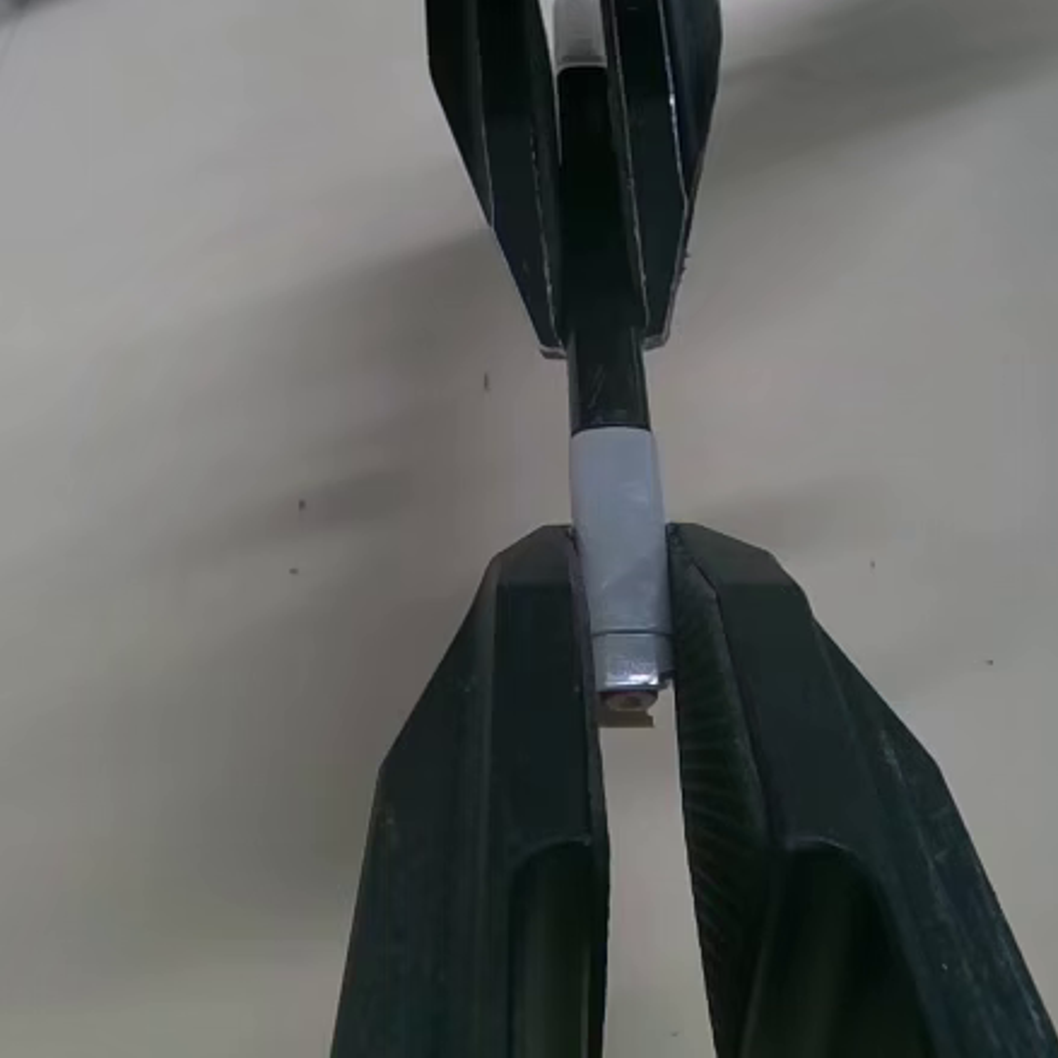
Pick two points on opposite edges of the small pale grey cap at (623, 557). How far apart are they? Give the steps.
True size ≈ 2.9 cm
Edge pixels: (607, 426), (642, 706)
Apparent size = sqrt((642 - 607)^2 + (706 - 426)^2) = 282 px
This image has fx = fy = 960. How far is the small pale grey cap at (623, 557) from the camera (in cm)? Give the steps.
Distance from the camera = focal length * true size / apparent size = 960 * 2.9 / 282 = 9.9 cm
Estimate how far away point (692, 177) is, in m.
0.11
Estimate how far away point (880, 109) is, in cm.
24.9
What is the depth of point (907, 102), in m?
0.25
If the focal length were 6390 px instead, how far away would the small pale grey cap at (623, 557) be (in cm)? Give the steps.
Distance from the camera = focal length * true size / apparent size = 6390 * 2.9 / 282 = 65.7 cm
